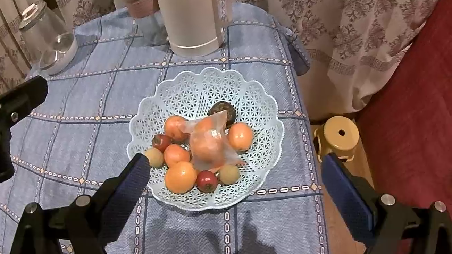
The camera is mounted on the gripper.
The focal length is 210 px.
Input: how far is it the pale blue lattice basket at (188, 96) to the dark fruit at (207, 182)
Report lengths in inches. Return JSON.
Output: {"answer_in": 6.0}
Input: Quick one: is the dark fruit at (207, 182) under 2 inches wide? Return JSON.
Output: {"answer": true}
Input: Identify the one closer to the camera: the dark fruit at (207, 182) or the pale blue lattice basket at (188, 96). Return JSON.
Output: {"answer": "dark fruit"}
